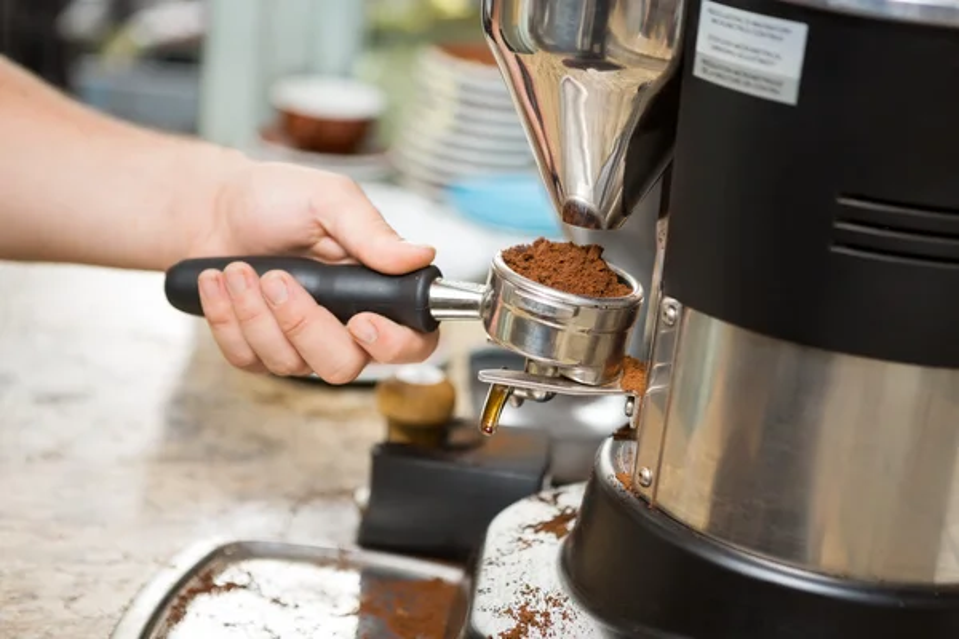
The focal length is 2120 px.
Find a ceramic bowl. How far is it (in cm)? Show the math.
Location: (326, 112)
Opposite edges: (272, 104), (379, 117)
Size in the image = sqrt((379 - 272)**2 + (117 - 104)**2) = 108 px
Actual size ~ 9.3 cm
Distance from the camera = focal length * actual size / size in the image = 2120 * 9.3 / 108 = 182.6 cm
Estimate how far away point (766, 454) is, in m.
0.914
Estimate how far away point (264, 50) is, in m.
1.923
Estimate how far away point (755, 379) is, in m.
0.908
